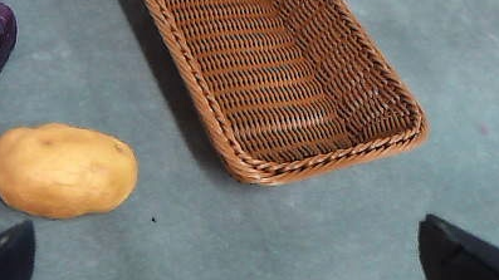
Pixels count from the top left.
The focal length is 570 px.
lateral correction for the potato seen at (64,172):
left
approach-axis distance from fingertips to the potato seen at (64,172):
0.21 meters
